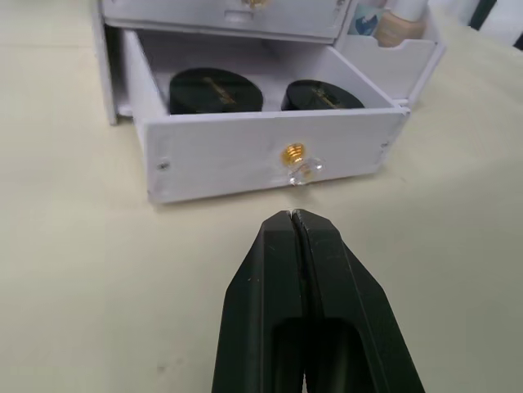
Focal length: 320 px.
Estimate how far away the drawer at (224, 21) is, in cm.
21.6
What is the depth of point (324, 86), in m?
0.233
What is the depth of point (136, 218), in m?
0.173
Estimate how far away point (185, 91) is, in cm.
18.8
